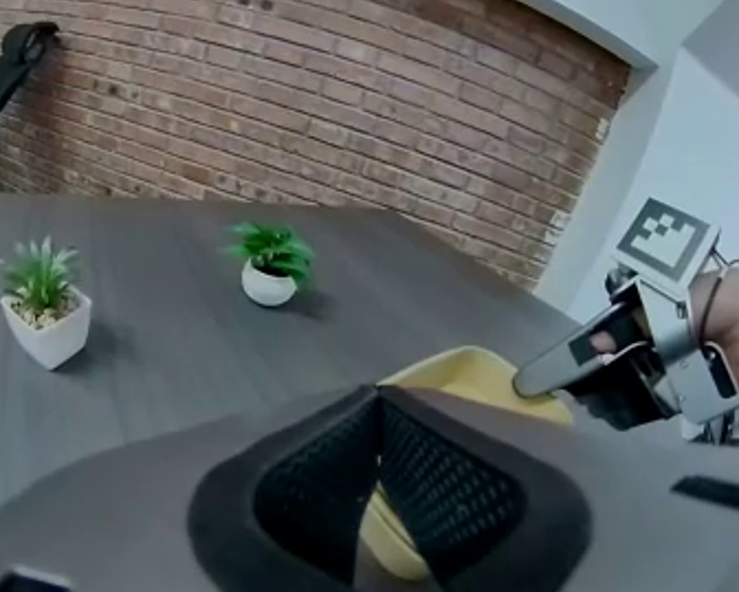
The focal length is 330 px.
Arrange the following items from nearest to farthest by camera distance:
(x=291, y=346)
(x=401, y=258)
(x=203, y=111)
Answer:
(x=291, y=346) → (x=401, y=258) → (x=203, y=111)

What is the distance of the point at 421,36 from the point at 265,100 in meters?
0.470

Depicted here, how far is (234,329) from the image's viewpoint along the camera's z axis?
319 millimetres

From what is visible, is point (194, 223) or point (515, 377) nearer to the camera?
point (515, 377)

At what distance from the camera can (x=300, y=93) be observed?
0.784 metres

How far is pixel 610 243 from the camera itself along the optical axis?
2.508 ft

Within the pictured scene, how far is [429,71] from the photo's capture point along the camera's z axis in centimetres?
74.5

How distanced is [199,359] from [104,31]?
119.5 cm

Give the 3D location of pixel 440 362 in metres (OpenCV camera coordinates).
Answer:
(0.060, 0.057, 0.282)

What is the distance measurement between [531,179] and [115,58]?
1370 millimetres

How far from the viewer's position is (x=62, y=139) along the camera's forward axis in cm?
84.7

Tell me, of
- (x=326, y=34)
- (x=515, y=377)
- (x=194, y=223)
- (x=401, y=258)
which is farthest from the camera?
(x=326, y=34)

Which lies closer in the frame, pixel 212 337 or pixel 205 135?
pixel 212 337

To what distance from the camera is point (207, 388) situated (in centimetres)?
25.3

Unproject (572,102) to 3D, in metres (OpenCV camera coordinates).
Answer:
(0.597, -0.531, 0.757)

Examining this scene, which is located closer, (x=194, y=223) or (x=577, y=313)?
(x=194, y=223)

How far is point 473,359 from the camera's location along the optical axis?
294 mm

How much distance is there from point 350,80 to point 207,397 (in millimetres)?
839

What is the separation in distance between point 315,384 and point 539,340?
0.393 m

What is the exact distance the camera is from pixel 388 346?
38.3cm

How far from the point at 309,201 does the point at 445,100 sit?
19.18 inches

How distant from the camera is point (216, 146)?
2.825 feet

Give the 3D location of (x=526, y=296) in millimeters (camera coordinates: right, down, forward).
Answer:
(334, 9, 677)
